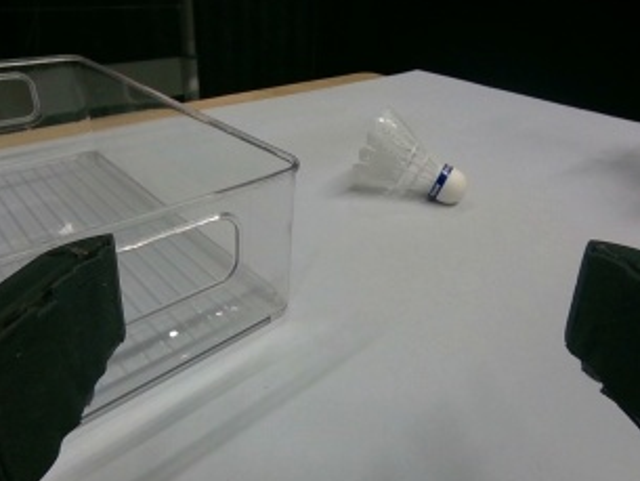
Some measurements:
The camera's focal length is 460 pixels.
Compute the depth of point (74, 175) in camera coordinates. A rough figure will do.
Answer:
34 cm
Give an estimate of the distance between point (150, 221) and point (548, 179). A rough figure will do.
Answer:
35 cm
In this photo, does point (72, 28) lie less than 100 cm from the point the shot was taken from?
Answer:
no
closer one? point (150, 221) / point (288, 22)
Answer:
point (150, 221)
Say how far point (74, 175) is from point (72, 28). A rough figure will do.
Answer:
140 cm
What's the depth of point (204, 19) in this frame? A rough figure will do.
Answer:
152 cm
